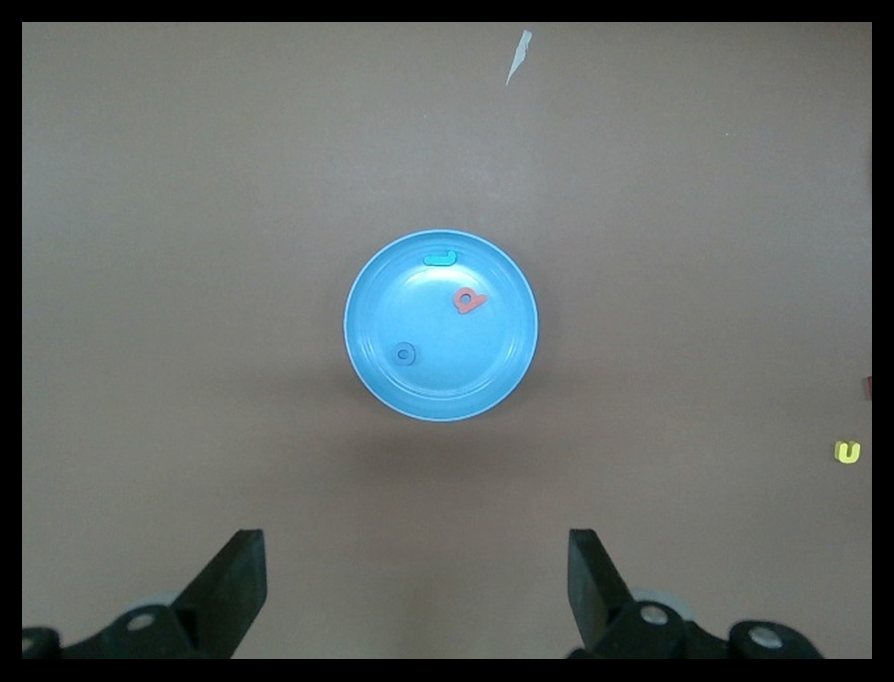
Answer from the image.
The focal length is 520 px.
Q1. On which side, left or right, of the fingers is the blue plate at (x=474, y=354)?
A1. right

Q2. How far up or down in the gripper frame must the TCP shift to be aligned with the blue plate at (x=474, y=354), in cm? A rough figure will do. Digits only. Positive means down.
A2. -2

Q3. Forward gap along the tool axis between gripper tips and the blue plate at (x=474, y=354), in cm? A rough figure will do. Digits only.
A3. 39

